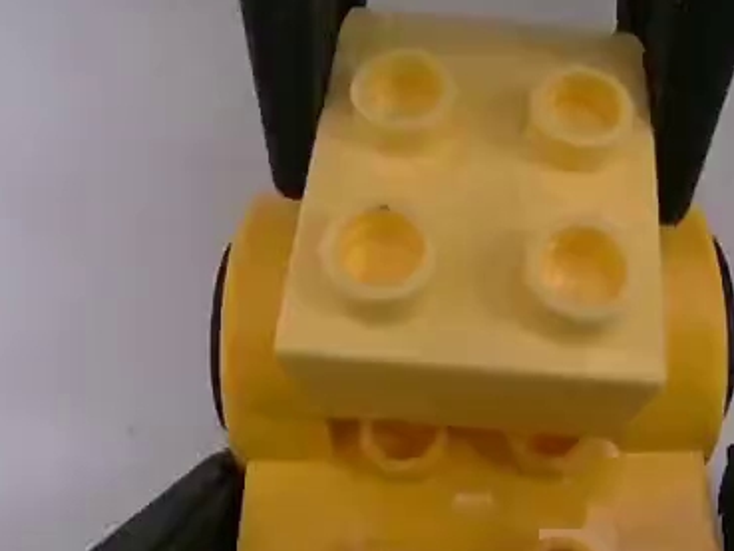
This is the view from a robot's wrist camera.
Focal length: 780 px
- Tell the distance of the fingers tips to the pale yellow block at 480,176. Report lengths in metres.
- 0.043 metres away.
